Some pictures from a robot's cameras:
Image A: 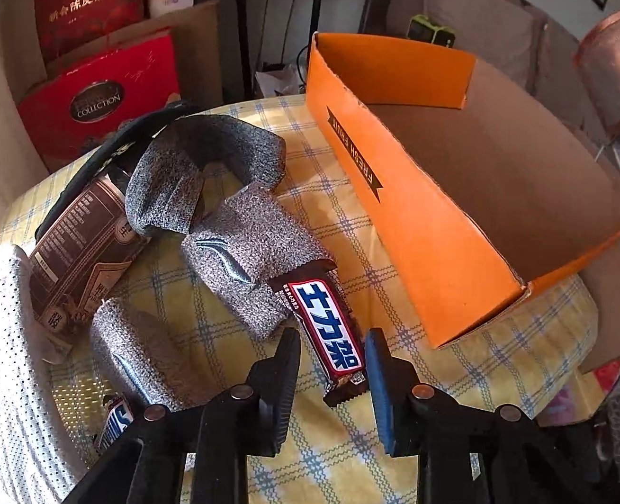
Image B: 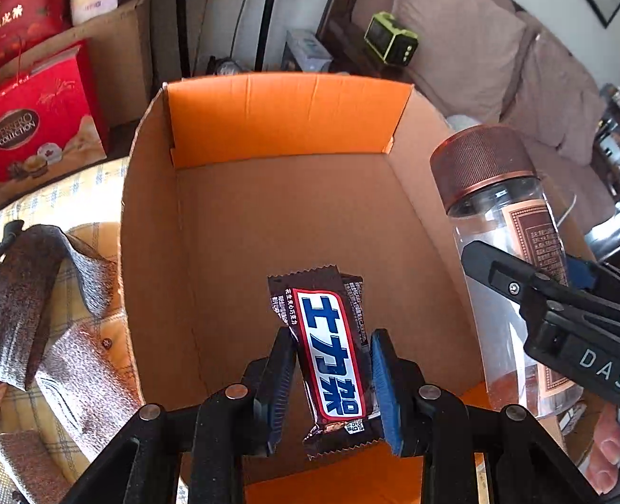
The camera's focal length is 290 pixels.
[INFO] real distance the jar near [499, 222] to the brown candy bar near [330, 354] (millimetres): 103
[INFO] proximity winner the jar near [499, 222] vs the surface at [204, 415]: surface at [204, 415]
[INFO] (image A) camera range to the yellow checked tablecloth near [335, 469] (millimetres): 128
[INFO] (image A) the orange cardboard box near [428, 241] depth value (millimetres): 145
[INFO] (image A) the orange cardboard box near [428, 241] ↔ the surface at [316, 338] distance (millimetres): 78
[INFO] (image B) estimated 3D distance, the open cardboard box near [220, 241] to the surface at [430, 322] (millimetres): 191
